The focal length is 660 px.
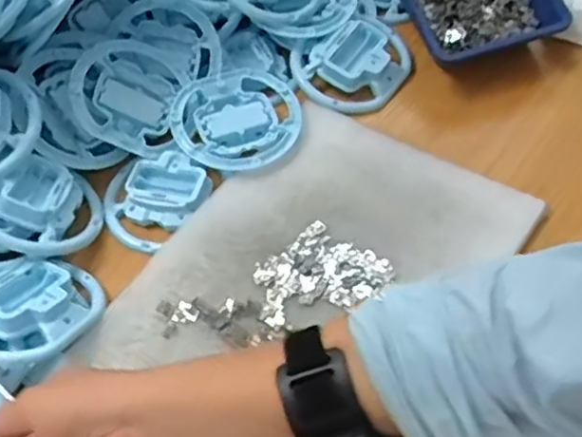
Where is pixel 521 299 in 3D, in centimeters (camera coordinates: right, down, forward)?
(10.1, 3.6, 29.3)

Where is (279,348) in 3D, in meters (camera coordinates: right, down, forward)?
(-0.006, 0.066, 0.335)

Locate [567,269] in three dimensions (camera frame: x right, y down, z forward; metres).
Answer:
(0.122, 0.022, 0.295)

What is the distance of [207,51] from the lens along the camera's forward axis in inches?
22.36

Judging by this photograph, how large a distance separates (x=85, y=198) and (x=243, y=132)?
0.449ft

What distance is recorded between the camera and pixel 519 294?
296 mm

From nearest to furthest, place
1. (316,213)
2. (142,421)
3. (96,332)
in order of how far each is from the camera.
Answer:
(142,421), (96,332), (316,213)

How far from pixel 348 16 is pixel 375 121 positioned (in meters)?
0.094

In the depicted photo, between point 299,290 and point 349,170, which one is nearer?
point 299,290

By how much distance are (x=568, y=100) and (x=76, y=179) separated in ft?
1.372

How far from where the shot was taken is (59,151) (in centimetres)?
51.1

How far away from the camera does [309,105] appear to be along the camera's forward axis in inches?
21.91

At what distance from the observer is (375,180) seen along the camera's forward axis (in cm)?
51.2

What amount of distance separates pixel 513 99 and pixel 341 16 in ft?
0.545

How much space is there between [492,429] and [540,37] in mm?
373

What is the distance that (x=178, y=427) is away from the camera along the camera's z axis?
330 millimetres

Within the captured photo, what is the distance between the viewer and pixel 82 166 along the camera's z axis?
0.518m

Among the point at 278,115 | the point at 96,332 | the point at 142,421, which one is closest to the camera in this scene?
the point at 142,421

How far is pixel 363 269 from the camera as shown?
465mm

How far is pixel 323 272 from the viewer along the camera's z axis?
1.519 ft

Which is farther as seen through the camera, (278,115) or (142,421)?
(278,115)

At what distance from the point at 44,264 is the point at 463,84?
1.249ft

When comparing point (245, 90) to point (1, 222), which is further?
point (245, 90)
